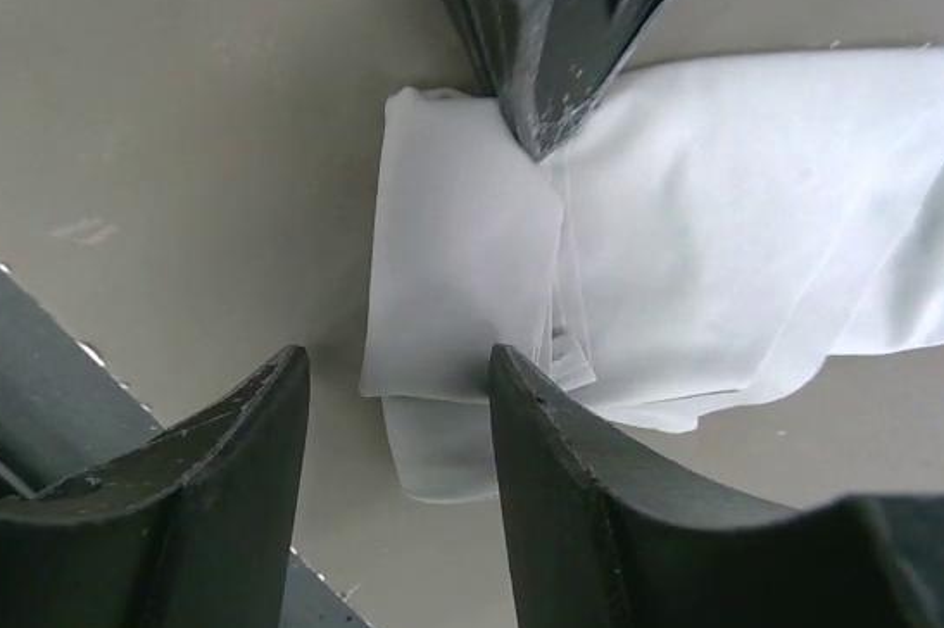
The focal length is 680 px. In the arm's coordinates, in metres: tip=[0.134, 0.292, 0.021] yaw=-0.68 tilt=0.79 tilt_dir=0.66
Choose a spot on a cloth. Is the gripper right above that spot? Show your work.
Cloth: at (751, 216)
Spot straight below the gripper: (396, 358)
Gap right in the image ≈ 0.093 m
Gap up in the image ≈ 0.031 m
Image right, in the arm's axes = (cos(yaw), sin(yaw)) = (cos(-0.68), sin(-0.68)) = (0.778, -0.629)
Image up, in the arm's axes = (-sin(yaw), cos(yaw)) = (0.629, 0.778)
Move = gap right * image right + gap up * image up = 0.093 * (0.778, -0.629) + 0.031 * (0.629, 0.778) = (0.092, -0.034) m
Goal = tip + move = (0.134, 0.292) + (0.092, -0.034) = (0.226, 0.258) m
Distance to move = sqrt(0.092^2 + (-0.034)^2) = 0.098 m
Lined up (within 0.02 m)? 0.098 >= 0.02, so no
